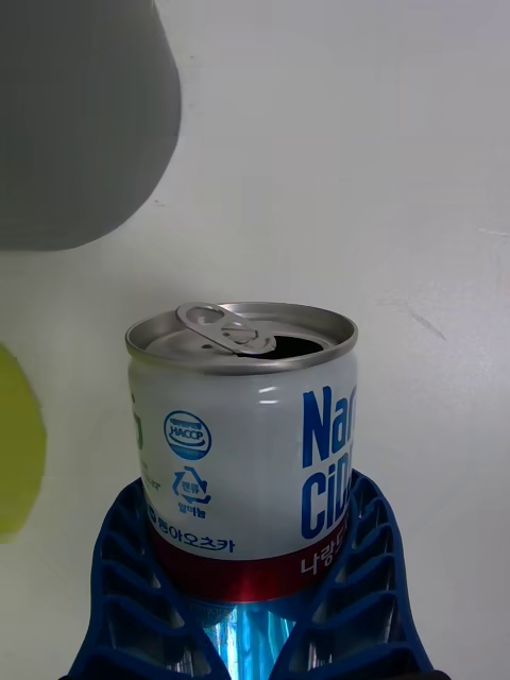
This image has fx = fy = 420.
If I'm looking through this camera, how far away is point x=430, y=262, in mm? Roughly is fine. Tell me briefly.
Point x=430, y=262 appears at a camera distance of 204 millimeters.
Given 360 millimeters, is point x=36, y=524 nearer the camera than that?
yep
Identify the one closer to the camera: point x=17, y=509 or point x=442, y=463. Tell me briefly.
Measured from the camera, the closer of point x=17, y=509 and point x=442, y=463 is point x=442, y=463.
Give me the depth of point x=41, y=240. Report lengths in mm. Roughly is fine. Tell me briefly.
The range from the camera to point x=41, y=240 is 235 millimeters.
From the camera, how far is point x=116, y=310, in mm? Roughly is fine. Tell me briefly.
Point x=116, y=310 has a depth from the camera of 232 millimeters.
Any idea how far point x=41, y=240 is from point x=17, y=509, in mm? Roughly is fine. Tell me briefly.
The actual distance between point x=41, y=240 and point x=17, y=509 is close to 154 millimeters.
